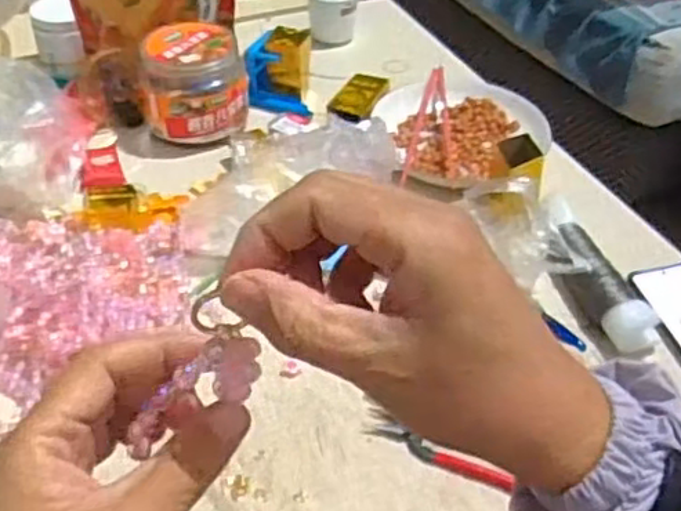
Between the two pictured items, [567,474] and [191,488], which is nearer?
[567,474]

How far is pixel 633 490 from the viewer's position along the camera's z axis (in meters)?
0.26

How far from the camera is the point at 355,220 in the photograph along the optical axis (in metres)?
0.27

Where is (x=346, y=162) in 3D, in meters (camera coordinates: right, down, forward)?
(0.006, -0.088, 0.765)

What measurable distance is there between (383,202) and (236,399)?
0.320 feet

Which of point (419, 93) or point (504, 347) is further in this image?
point (419, 93)

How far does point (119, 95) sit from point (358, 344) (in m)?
0.72

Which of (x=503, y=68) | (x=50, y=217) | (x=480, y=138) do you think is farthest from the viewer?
(x=503, y=68)

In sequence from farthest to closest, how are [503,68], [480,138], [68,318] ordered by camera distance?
[503,68] > [480,138] > [68,318]

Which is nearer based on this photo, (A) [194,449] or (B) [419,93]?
(A) [194,449]

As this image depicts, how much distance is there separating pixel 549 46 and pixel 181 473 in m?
1.27

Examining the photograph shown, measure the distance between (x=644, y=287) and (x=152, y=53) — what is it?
1.758 ft

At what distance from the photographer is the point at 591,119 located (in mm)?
1377

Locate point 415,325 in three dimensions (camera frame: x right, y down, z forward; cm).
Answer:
(2.4, 2.2, 26.1)

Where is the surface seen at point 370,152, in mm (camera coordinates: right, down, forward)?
(29, -98, 764)

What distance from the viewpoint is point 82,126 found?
2.862 ft

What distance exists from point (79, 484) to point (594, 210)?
63.9cm

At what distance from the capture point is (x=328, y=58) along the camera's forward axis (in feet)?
3.44

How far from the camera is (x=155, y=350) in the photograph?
1.036 ft

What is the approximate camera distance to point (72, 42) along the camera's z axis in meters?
0.94

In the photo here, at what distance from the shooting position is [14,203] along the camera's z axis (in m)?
0.79

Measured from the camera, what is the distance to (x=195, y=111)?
857 millimetres

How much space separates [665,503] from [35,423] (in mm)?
215
